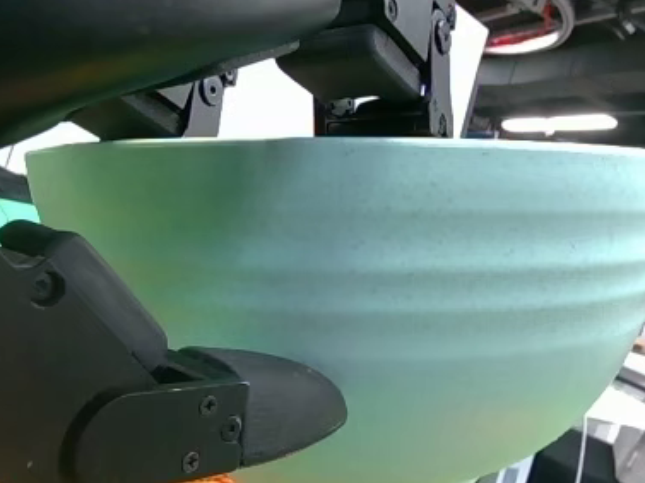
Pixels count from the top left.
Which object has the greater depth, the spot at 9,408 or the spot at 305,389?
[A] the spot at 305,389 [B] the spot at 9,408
A
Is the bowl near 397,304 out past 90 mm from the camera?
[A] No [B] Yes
B
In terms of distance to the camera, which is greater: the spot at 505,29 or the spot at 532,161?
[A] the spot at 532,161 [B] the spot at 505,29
B
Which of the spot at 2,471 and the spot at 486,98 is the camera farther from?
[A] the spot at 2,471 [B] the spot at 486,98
B
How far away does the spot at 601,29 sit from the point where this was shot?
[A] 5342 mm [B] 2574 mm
A
